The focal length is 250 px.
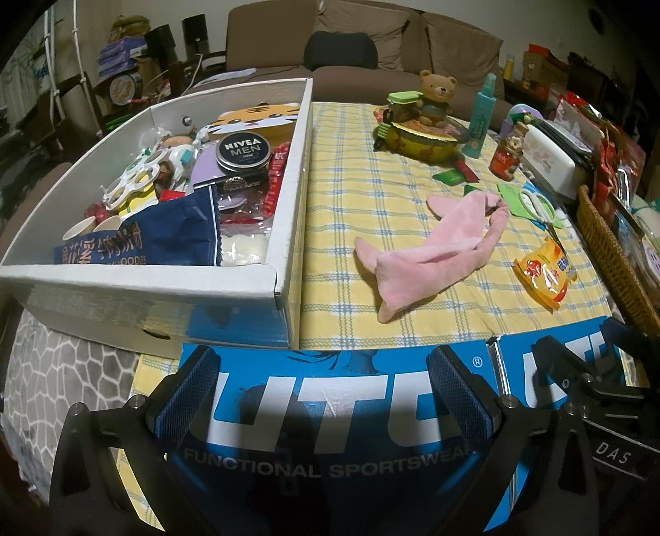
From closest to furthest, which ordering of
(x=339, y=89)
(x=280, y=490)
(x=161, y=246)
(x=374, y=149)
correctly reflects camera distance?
(x=280, y=490)
(x=161, y=246)
(x=374, y=149)
(x=339, y=89)

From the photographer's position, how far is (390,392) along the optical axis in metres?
0.101

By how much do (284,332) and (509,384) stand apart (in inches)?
4.70

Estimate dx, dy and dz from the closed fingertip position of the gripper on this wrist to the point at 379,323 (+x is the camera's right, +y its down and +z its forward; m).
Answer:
(0.041, 0.002, 0.053)

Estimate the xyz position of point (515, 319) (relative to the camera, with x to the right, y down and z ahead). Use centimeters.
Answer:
(17.2, 4.1, 17.8)

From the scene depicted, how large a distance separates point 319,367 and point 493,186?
38.0cm

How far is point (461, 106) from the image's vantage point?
838 millimetres

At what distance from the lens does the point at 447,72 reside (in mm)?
1007

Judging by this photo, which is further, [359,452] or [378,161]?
[378,161]

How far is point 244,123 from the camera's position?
0.939 feet

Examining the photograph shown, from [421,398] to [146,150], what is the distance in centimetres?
45.5

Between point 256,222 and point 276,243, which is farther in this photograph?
point 256,222

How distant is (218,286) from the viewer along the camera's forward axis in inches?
3.24

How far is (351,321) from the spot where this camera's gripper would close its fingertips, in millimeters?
58

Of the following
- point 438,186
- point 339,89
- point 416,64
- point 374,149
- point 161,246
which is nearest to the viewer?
point 161,246

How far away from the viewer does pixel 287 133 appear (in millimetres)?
291

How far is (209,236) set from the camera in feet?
0.404

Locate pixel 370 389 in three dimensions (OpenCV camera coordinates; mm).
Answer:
(21, 51, 103)

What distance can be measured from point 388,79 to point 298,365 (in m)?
1.201

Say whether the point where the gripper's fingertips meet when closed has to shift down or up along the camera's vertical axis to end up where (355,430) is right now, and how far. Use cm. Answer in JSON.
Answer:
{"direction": "down", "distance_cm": 3.0}

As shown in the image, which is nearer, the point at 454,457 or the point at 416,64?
the point at 454,457

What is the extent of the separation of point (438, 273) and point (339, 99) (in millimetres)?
990

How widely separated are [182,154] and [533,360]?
429mm

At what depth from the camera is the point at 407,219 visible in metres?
0.254

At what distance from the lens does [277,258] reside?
91 millimetres

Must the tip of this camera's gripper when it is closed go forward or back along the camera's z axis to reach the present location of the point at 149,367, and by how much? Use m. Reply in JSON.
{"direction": "forward", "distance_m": 0.023}

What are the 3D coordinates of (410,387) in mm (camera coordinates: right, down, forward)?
(39, 51, 102)
